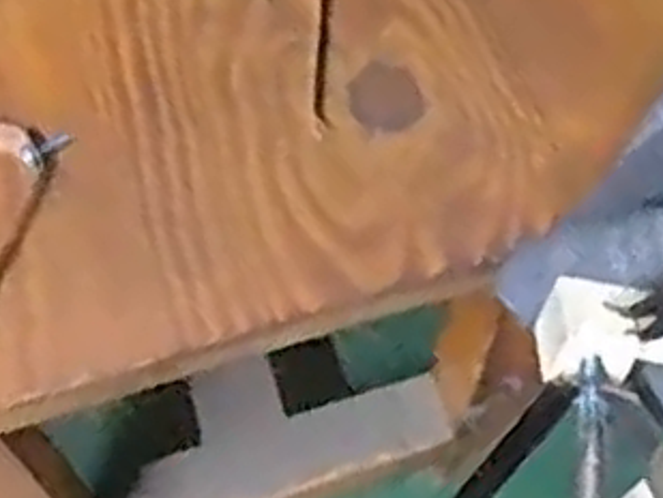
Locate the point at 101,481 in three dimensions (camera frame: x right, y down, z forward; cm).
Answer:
(-10.5, 10.6, 59.9)

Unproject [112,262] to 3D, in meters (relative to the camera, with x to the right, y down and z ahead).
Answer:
(-0.058, 0.004, 0.347)

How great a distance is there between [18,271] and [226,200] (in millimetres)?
58

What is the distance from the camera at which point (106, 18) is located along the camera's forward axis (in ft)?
1.226

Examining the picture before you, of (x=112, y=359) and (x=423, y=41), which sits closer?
(x=112, y=359)

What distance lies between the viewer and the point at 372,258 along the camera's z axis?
1.141 ft

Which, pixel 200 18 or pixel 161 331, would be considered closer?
pixel 161 331

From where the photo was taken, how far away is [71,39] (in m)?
0.370

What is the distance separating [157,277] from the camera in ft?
1.133

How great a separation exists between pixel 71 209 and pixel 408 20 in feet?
0.368

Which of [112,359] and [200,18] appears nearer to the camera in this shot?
[112,359]

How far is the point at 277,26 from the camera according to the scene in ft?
1.223

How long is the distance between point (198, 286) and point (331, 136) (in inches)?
2.26

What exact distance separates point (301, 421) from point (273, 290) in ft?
0.974

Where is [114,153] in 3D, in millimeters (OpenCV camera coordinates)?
(-60, -27, 358)

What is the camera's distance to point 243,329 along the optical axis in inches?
13.41

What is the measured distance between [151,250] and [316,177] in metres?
0.049

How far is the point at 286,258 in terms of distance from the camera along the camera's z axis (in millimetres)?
347

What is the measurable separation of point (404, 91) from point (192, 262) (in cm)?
7.9

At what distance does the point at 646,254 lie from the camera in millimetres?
224

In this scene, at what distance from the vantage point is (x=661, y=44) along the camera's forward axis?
1.230 ft
